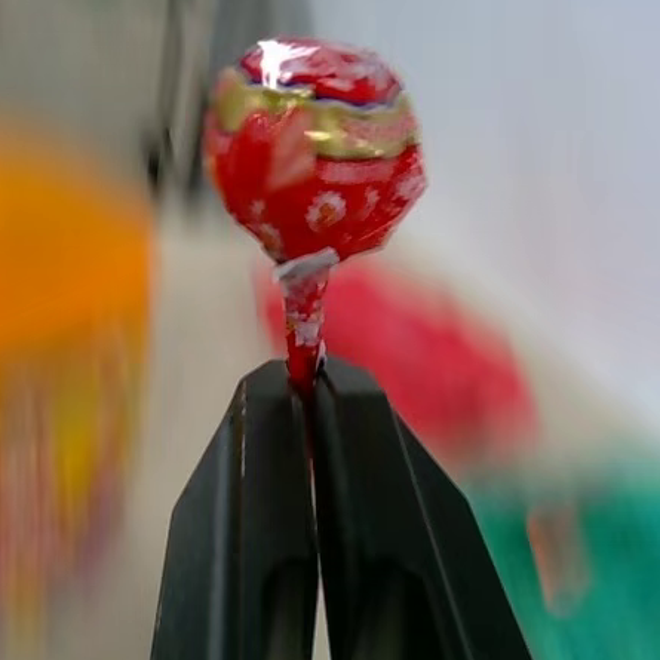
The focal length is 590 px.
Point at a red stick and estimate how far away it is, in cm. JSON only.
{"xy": [315, 152], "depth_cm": 7.3}
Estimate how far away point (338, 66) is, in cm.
8.1
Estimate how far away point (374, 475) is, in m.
0.067
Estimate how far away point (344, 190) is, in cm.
7.6
